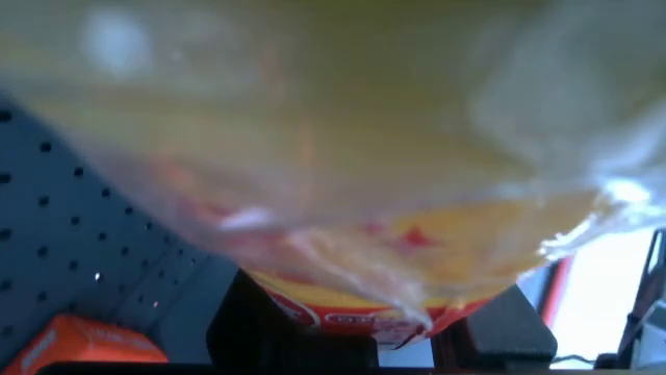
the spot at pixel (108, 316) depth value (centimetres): 27.5
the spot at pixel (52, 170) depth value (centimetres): 20.0
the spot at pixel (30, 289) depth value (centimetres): 21.6
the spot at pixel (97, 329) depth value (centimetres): 24.3
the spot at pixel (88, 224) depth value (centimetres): 23.2
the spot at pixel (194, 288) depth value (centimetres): 33.8
